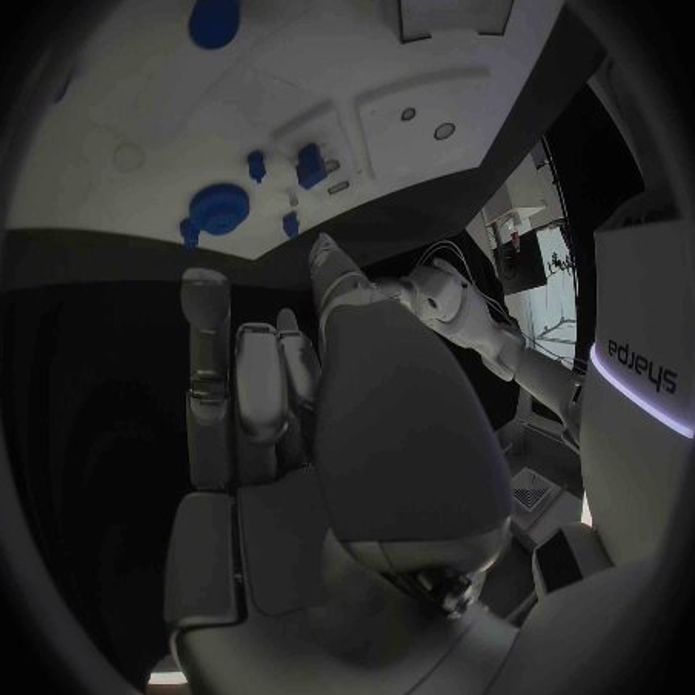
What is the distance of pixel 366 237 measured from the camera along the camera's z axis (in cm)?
42.0

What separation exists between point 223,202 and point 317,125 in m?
0.102

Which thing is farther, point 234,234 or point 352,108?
point 234,234

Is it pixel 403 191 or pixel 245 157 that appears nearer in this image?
pixel 245 157

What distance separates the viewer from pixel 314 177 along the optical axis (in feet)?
0.451

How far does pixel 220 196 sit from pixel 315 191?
3.95 inches

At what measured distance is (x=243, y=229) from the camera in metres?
0.228

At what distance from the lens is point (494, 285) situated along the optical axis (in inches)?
45.85

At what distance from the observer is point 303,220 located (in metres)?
0.265

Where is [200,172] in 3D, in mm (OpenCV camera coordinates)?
(-119, -113, 117)

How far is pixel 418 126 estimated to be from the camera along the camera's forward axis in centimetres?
13.6

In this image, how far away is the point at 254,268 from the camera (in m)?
0.380

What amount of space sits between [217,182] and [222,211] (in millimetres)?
26

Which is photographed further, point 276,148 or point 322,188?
point 322,188

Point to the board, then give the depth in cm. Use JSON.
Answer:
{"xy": [365, 108], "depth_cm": 11.2}

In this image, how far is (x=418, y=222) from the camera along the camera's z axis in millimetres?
404

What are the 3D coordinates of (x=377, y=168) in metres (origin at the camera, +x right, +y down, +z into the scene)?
(0.033, -0.153, 0.187)

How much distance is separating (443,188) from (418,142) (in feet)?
0.494
